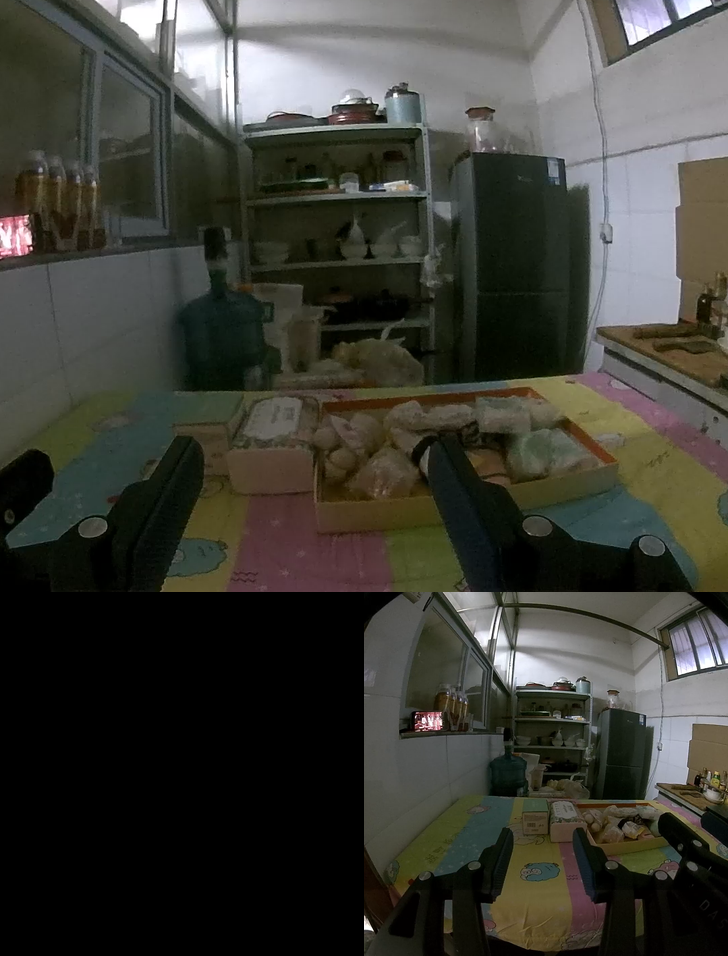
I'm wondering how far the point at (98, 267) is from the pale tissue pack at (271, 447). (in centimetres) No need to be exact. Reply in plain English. approx 63 cm
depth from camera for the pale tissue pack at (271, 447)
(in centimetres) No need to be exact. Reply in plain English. I'd estimate 37 cm.
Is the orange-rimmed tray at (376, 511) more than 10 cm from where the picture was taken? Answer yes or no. Yes
